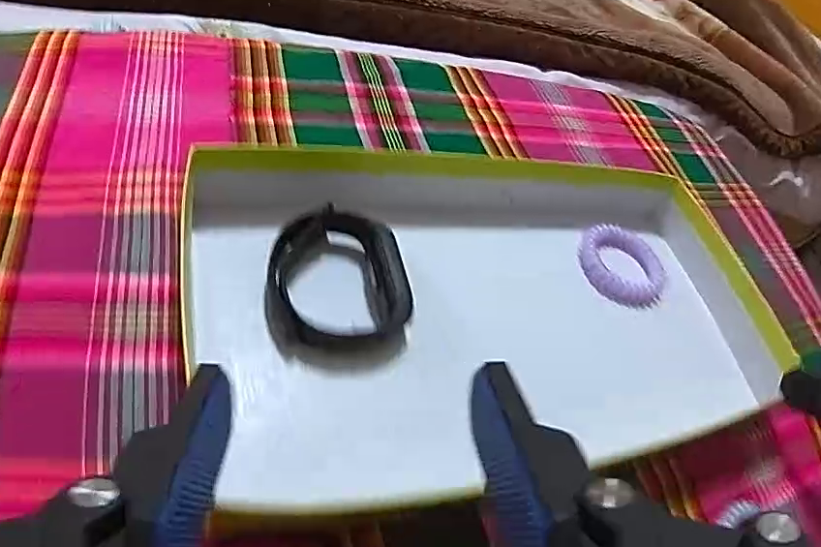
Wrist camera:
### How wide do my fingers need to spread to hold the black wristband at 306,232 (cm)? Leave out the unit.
5.3

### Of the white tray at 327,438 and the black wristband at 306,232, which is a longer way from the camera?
black wristband

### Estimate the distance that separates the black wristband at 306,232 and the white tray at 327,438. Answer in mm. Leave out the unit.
84

